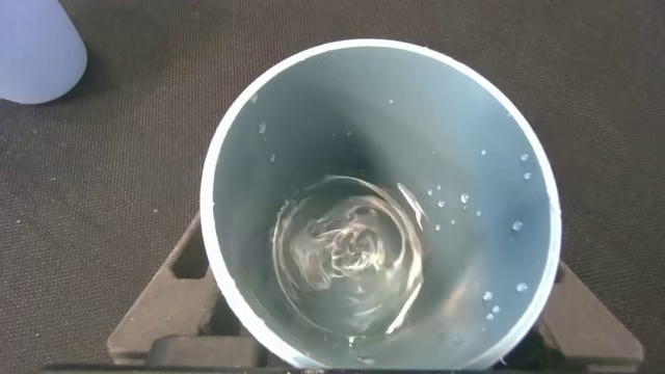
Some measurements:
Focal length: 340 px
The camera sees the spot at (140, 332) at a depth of 4.0 in.
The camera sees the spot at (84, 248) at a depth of 6.5 in.
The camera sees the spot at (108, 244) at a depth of 6.6 in.
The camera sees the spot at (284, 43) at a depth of 8.0 in.
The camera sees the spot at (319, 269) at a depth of 6.4 in.
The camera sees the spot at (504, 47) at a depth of 7.9 in.
